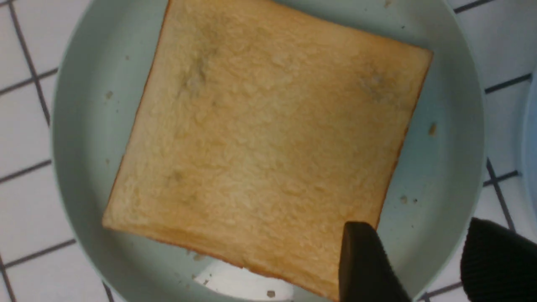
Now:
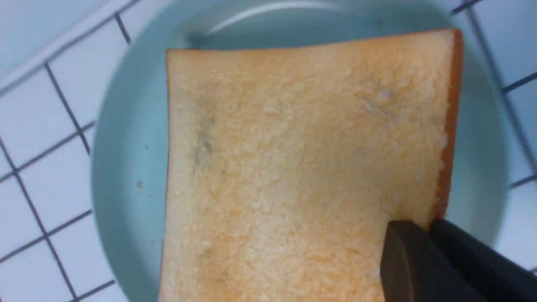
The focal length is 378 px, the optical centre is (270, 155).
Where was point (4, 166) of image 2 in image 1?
out of view
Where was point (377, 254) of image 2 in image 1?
moved
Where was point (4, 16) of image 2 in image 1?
out of view
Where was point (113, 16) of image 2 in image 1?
out of view
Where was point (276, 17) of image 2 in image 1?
out of view
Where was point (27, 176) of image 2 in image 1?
out of view
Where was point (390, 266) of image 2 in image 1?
on the gripper
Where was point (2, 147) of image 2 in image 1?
out of view
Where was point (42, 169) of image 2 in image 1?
out of view
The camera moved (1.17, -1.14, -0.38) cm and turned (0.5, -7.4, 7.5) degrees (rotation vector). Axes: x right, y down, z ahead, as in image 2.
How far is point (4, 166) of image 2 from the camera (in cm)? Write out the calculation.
Same point in image 1: out of view, so can't triangulate
Estimated depth ≈ 22.6 cm
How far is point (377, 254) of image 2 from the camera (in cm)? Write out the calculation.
Same point in image 1: it moved, so can't triangulate
Estimated depth ≈ 11.9 cm
